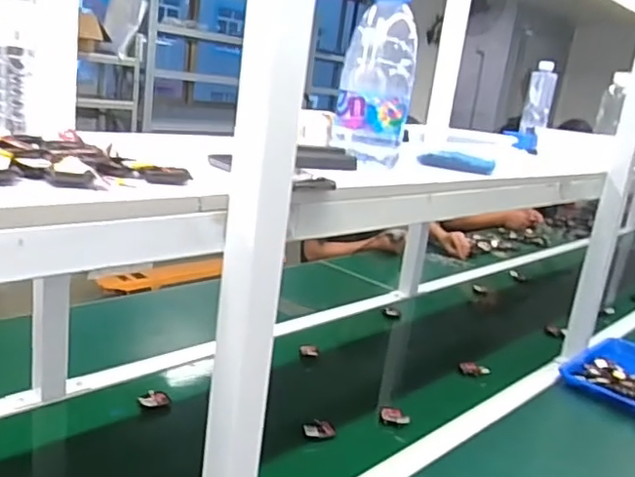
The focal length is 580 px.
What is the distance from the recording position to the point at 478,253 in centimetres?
187.3

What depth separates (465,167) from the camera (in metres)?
0.86

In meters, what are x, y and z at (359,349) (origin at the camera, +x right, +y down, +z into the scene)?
(0.103, 0.277, 1.467)

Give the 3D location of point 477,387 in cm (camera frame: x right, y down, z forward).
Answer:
(29.3, 27.5, 110.2)

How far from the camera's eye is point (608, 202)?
1134 mm

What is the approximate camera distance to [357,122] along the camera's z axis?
0.76 m

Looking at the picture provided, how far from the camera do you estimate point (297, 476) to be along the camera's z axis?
2.996 ft

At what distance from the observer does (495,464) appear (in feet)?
2.76

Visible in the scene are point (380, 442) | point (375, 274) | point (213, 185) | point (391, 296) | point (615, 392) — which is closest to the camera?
point (213, 185)

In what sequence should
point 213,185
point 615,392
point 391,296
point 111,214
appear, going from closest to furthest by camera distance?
point 111,214 < point 213,185 < point 615,392 < point 391,296

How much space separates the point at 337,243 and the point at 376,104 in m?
1.11

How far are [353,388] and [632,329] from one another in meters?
0.66

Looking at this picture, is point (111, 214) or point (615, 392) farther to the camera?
point (615, 392)

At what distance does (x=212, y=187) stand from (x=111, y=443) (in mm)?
588

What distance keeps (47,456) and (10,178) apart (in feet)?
2.06

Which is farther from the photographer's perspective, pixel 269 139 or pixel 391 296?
pixel 391 296

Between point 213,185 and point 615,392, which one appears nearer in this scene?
point 213,185

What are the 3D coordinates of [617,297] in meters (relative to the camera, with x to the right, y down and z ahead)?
(1.209, 0.235, 2.448)

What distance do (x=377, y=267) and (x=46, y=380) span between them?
1113mm

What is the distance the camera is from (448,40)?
1342 millimetres

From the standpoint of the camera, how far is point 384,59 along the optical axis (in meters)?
0.76

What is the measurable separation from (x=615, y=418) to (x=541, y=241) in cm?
110.8

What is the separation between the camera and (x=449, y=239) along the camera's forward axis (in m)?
1.79
